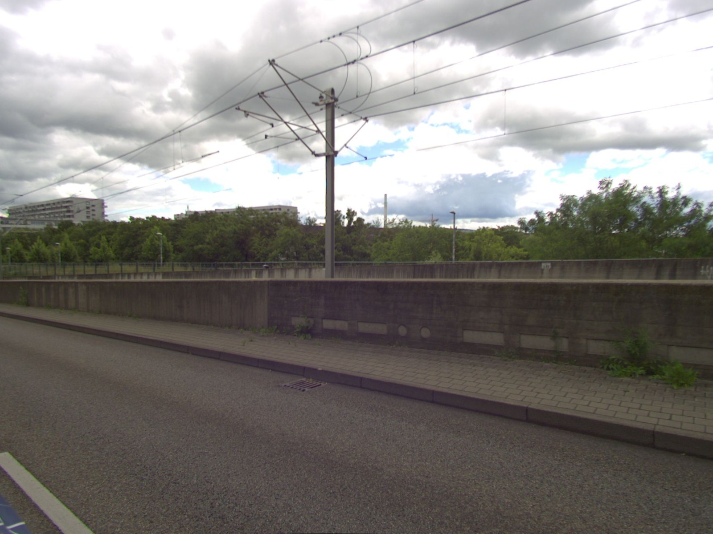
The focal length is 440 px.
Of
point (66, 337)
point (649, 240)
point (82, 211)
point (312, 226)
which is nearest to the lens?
point (66, 337)

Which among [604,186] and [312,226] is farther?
[312,226]

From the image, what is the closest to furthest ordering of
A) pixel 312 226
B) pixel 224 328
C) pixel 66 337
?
pixel 224 328 < pixel 66 337 < pixel 312 226

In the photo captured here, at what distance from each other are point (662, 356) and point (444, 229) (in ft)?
147

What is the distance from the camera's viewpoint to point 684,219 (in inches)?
845

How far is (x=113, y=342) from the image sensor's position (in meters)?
9.64

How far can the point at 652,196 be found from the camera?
934 inches

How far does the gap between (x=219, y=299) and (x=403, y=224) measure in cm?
3841

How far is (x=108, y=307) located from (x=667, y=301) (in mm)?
13830

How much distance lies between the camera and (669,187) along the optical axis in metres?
23.5

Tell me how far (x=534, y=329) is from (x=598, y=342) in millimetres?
727

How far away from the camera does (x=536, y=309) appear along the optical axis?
233 inches

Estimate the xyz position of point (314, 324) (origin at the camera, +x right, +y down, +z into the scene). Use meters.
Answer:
(-0.78, 1.04, 8.20)

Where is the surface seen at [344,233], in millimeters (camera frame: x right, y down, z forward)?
(-1987, -5074, 68821)

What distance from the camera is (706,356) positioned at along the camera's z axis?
4.97 m

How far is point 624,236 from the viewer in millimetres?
21728

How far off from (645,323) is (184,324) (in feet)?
30.8

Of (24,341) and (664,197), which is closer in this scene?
(24,341)

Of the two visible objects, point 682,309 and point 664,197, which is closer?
point 682,309

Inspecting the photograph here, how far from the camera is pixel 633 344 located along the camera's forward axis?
17.5 ft

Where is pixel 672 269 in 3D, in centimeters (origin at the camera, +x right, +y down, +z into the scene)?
(1004, 9, 1474)

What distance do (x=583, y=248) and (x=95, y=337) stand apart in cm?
2161

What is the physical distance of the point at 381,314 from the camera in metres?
7.35
